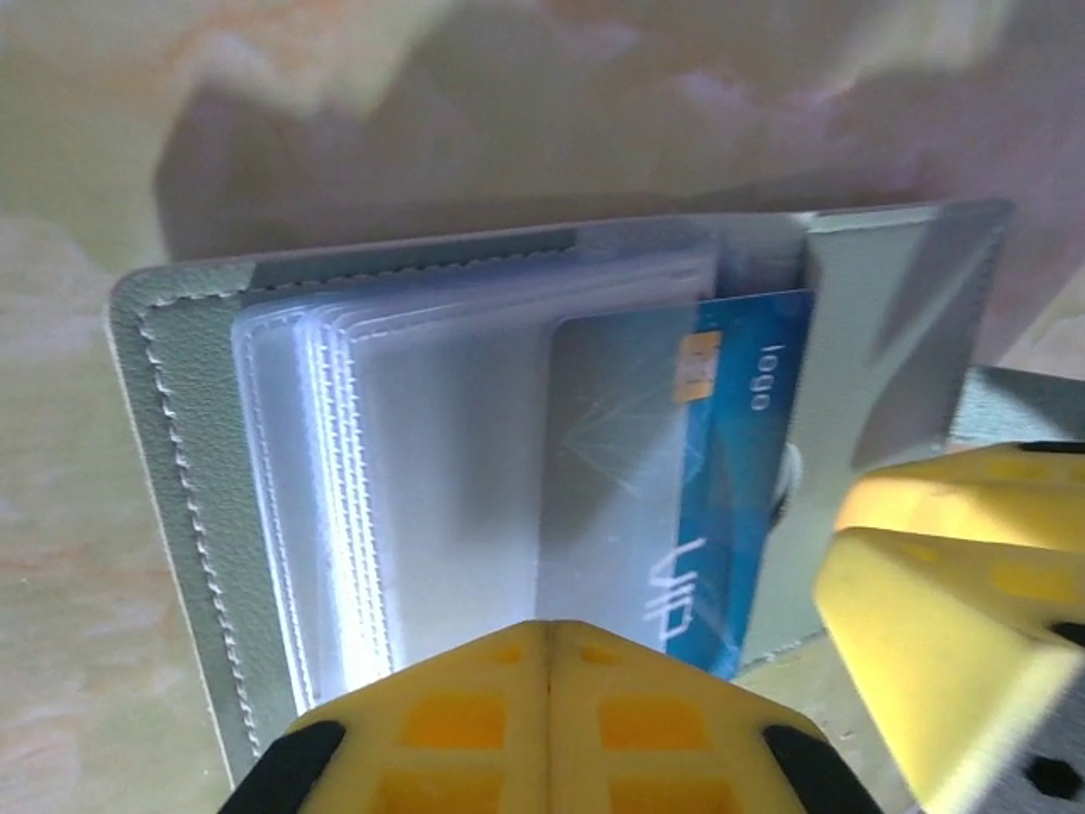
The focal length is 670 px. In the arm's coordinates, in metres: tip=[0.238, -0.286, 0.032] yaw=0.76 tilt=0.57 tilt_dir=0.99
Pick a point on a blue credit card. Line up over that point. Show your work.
Blue credit card: pixel (668, 411)
Spot straight below the gripper: (523, 585)
Error right in the image ≈ 0.027 m
Error up in the image ≈ 0.023 m
Image right, in the arm's axes = (cos(yaw), sin(yaw)) = (cos(0.76), sin(0.76)) = (0.725, 0.689)
Image up, in the arm's axes = (-sin(yaw), cos(yaw)) = (-0.689, 0.725)
Move = error right × image right + error up × image up = 0.027 × (0.725, 0.689) + 0.023 × (-0.689, 0.725) = (0.004, 0.035) m
New position = tip + move = (0.238, -0.286) + (0.004, 0.035) = (0.242, -0.251) m
Length of the move = √(0.004² + 0.035²) = 0.035 m
Lined up before the move (within 0.02 m)? 0.035 ≥ 0.02, so no
